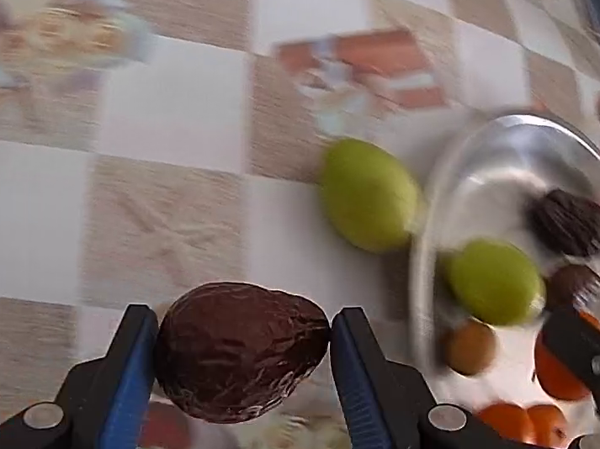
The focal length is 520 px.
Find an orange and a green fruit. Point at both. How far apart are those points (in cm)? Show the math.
Orange: at (507, 419), depth ≈ 19.4 cm
Green fruit: at (372, 195), depth ≈ 20.2 cm
Offset in the image plane ≈ 12.4 cm
Depth offset = 20.2 - 19.4 = 0.8 cm
Distance = √(offset in the image plane² + depth offset²) = √(12.4² + 0.8²) = 12.4 cm
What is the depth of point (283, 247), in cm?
21.6
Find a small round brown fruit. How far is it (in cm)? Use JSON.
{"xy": [470, 344], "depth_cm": 21.2}
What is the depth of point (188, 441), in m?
0.176
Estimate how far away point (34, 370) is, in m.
0.167
